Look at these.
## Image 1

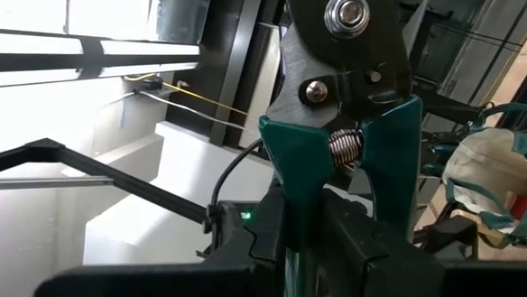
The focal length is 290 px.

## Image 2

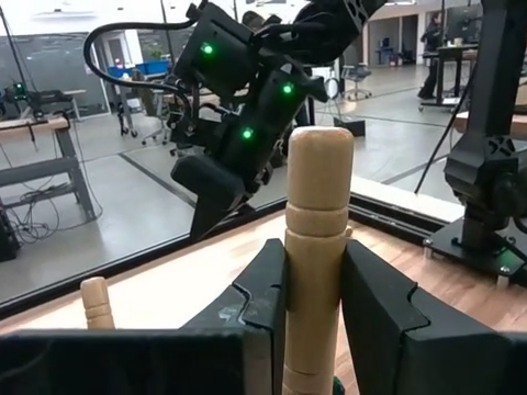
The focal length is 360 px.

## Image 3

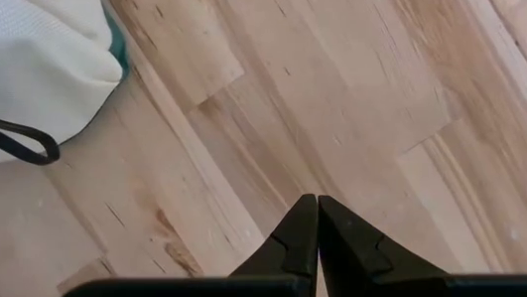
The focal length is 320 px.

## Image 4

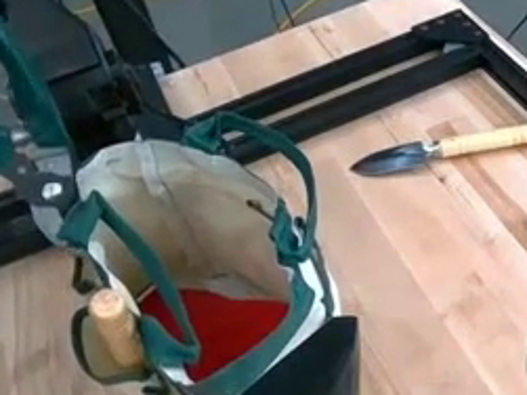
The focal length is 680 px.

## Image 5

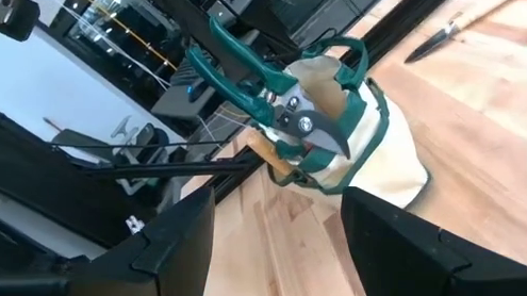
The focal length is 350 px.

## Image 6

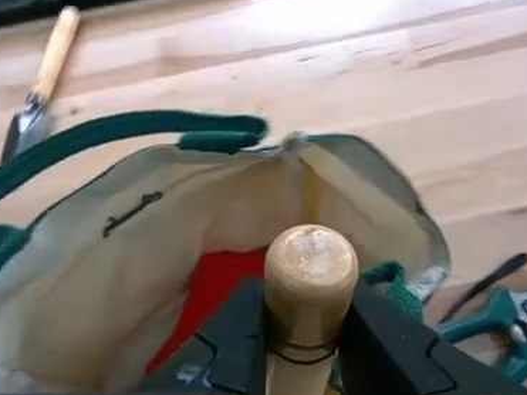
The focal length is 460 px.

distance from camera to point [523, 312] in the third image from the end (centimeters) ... 47
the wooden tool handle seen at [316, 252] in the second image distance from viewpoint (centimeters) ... 9
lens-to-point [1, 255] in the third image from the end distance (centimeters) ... 64
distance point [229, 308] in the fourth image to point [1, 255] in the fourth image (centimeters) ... 25
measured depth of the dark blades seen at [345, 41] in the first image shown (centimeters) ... 8
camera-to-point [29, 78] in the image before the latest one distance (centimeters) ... 298
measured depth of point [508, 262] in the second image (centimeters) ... 46
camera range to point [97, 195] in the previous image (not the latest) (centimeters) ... 64
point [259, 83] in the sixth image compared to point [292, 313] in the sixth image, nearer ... point [292, 313] in the sixth image
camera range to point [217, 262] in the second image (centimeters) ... 59
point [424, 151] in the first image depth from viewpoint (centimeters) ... 54
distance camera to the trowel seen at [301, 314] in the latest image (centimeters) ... 8
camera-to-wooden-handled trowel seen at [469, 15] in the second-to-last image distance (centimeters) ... 48
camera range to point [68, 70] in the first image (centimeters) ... 137
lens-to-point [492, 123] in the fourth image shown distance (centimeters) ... 61
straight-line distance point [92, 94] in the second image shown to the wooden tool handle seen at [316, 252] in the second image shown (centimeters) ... 566
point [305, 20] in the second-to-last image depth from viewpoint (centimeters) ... 355
